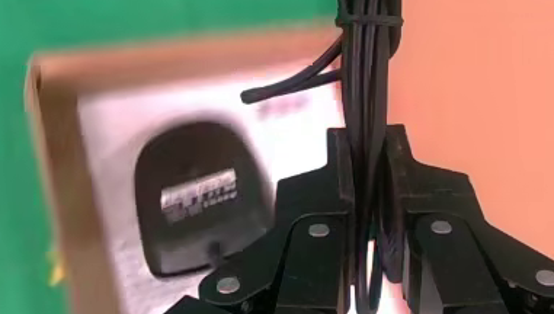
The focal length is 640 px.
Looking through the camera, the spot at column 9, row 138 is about 31.0 cm away.
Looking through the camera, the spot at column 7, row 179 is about 30.5 cm away.
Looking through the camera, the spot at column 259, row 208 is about 34.2 cm away.
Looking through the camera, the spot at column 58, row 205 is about 30.5 cm away.
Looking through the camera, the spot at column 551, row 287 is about 9.7 cm away.
